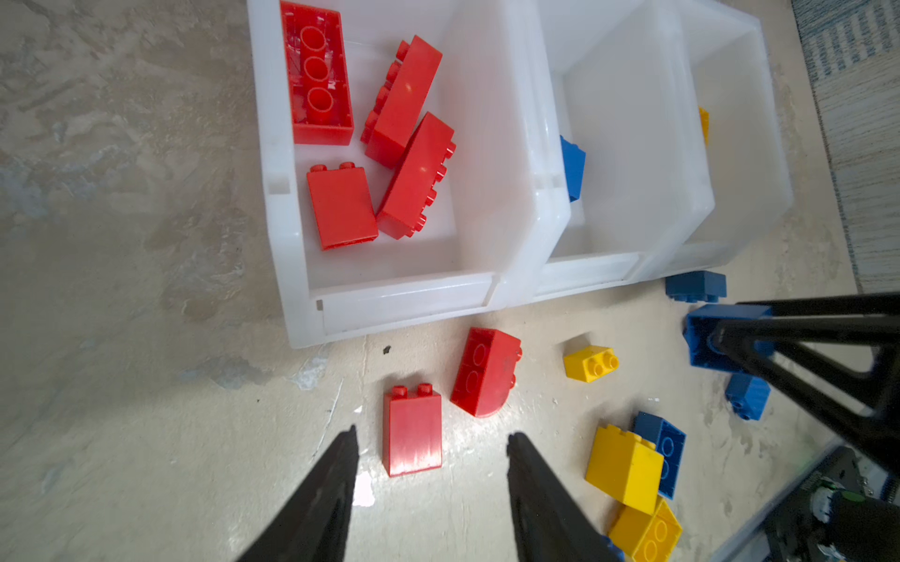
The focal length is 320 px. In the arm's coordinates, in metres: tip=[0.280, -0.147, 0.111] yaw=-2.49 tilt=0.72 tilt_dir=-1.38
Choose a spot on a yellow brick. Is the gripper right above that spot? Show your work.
Yellow brick: at (626, 461)
Spot straight below the gripper: (370, 393)
Gap right in the picture ≈ 0.174 m
Gap up in the picture ≈ -0.051 m
Picture right, in the arm's axes = (cos(yaw), sin(yaw)) = (cos(-2.49), sin(-2.49)) = (-0.795, -0.606)
Picture up, in the arm's axes = (-sin(yaw), cos(yaw)) = (0.606, -0.795)
Move = gap right · picture right + gap up · picture up = 0.174 · (-0.795, -0.606) + (-0.051) · (0.606, -0.795) = (-0.169, -0.065) m
New position = tip + move = (0.280, -0.147) + (-0.169, -0.065) = (0.111, -0.212) m
Length of the move = √((-0.169)² + (-0.065)²) = 0.181 m
Lined up (within 0.02 m)? 0.181 ≥ 0.02, so no
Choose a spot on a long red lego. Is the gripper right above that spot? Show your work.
Long red lego: at (392, 120)
Spot straight below the gripper: (370, 393)
Gap right in the picture ≈ 0.000 m
Gap up in the picture ≈ 0.138 m
Picture right, in the arm's axes = (cos(yaw), sin(yaw)) = (cos(-2.49), sin(-2.49)) = (-0.795, -0.606)
Picture up, in the arm's axes = (-sin(yaw), cos(yaw)) = (0.606, -0.795)
Move = gap right · picture right + gap up · picture up = 0.000 · (-0.795, -0.606) + 0.138 · (0.606, -0.795) = (0.084, -0.110) m
New position = tip + move = (0.280, -0.147) + (0.084, -0.110) = (0.364, -0.257) m
Length of the move = √(0.084² + (-0.110)²) = 0.138 m
Lined up (within 0.02 m)? 0.138 ≥ 0.02, so no
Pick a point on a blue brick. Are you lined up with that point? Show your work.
Blue brick: at (748, 391)
Spot straight below the gripper: (370, 393)
Gap right in the picture ≈ 0.356 m
Gap up in the picture ≈ -0.021 m
Picture right, in the arm's axes = (cos(yaw), sin(yaw)) = (cos(-2.49), sin(-2.49)) = (-0.795, -0.606)
Picture up, in the arm's axes = (-sin(yaw), cos(yaw)) = (0.606, -0.795)
Move = gap right · picture right + gap up · picture up = 0.356 · (-0.795, -0.606) + (-0.021) · (0.606, -0.795) = (-0.296, -0.199) m
New position = tip + move = (0.280, -0.147) + (-0.296, -0.199) = (-0.016, -0.346) m
Length of the move = √((-0.296)² + (-0.199)²) = 0.357 m
Lined up (within 0.02 m)? 0.357 ≥ 0.02, so no
